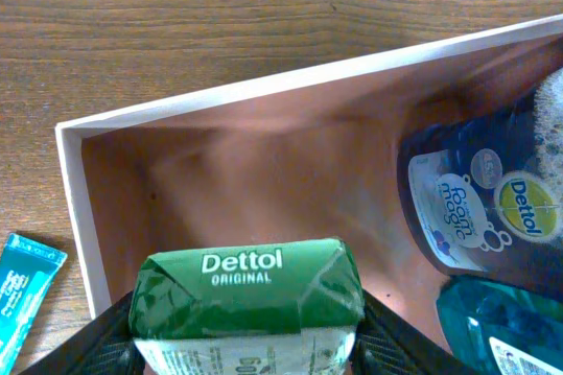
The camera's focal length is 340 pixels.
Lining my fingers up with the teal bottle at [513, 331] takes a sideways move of 11 cm right.
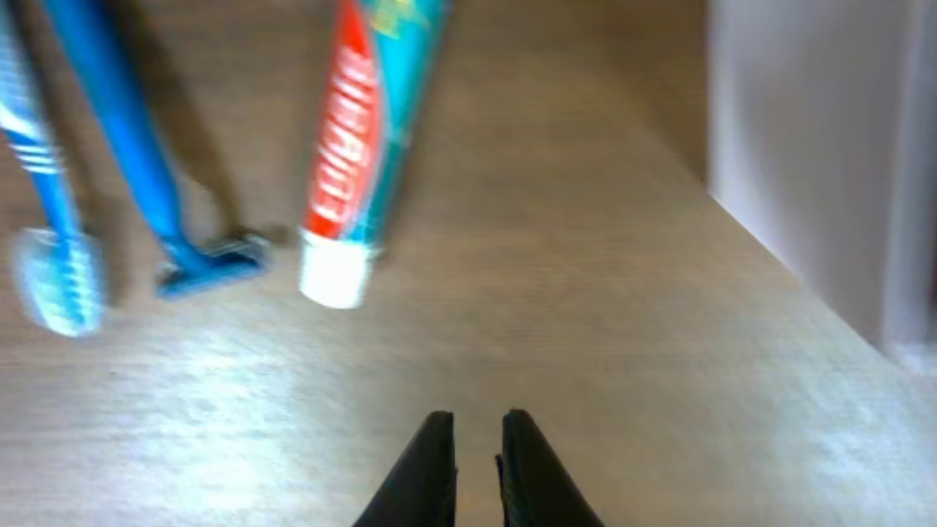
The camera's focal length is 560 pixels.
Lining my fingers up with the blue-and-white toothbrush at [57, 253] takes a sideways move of 15 cm left.
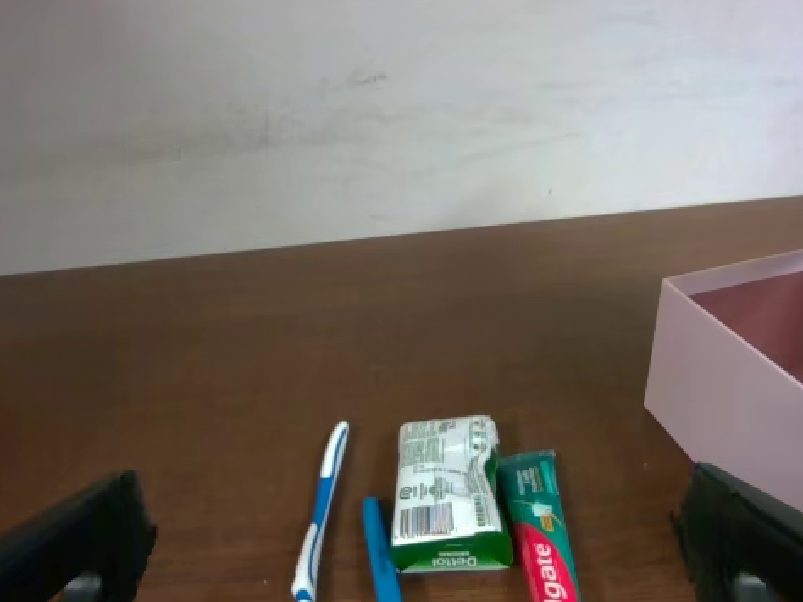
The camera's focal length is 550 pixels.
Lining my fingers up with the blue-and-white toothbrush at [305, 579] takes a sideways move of 5 cm left.
